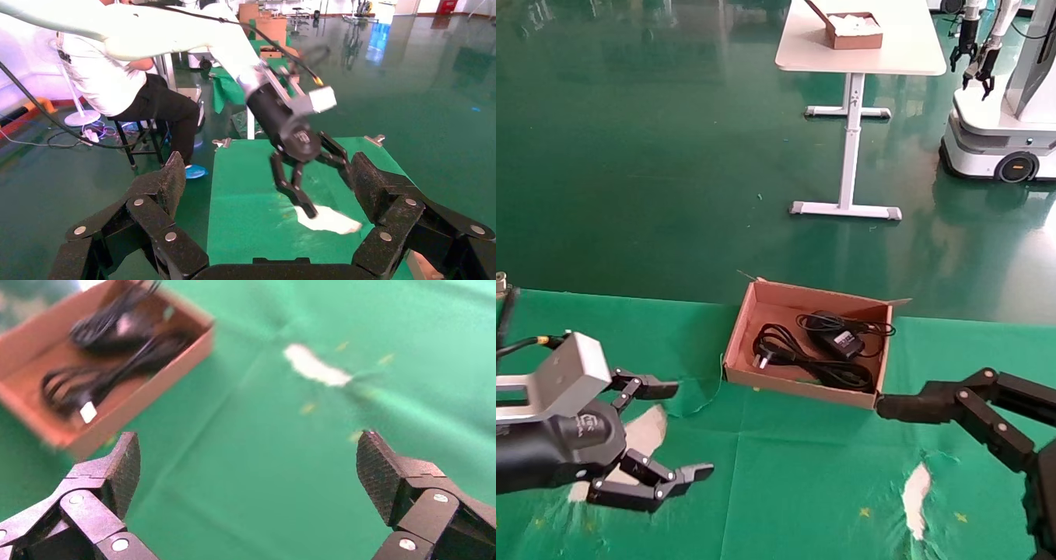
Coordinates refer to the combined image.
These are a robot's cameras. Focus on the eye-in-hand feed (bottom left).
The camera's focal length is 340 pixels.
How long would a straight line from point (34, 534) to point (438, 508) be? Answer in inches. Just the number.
5

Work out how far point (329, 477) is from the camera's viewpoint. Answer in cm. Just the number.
40

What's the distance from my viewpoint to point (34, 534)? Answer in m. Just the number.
0.09

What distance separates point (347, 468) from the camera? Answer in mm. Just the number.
406

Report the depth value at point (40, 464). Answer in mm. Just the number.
376

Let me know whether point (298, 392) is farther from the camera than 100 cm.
No.

